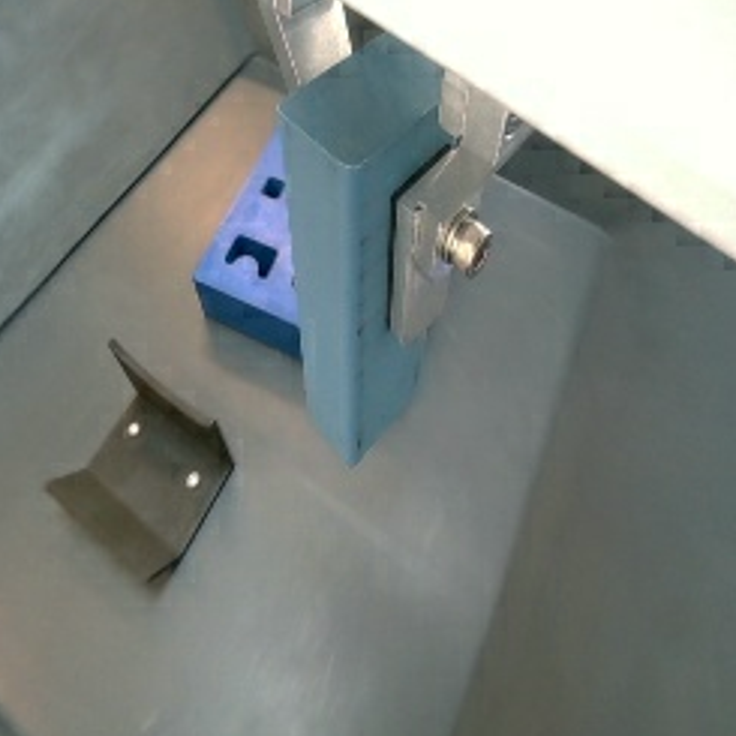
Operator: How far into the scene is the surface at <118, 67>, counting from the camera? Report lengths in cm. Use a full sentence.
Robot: Relative to the camera, the surface at <118, 67> sits at a depth of 58 centimetres.
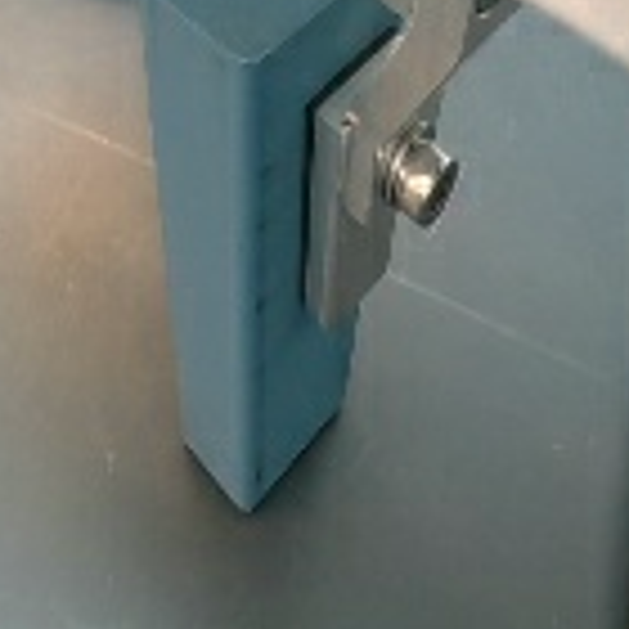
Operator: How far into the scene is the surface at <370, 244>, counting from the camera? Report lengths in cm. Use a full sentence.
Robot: Relative to the camera, the surface at <370, 244> sits at a depth of 15 centimetres.
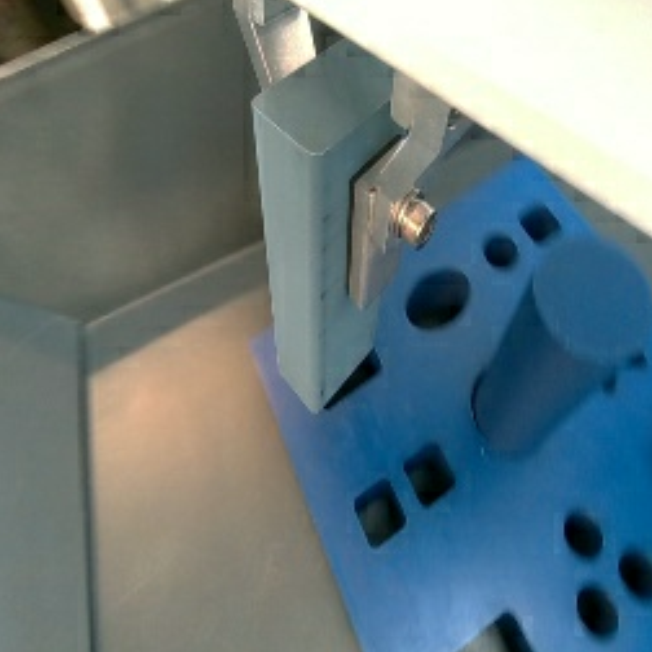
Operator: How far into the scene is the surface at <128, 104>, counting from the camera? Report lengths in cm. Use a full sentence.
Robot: Relative to the camera, the surface at <128, 104> sits at a depth of 27 centimetres.
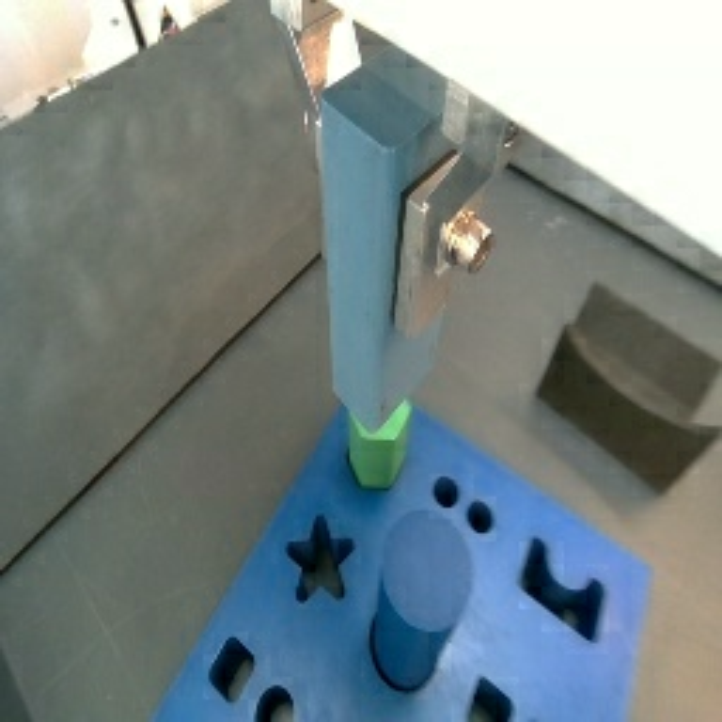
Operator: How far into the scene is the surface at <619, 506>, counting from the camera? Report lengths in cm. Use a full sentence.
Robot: Relative to the camera, the surface at <619, 506> sits at a depth of 36 centimetres.
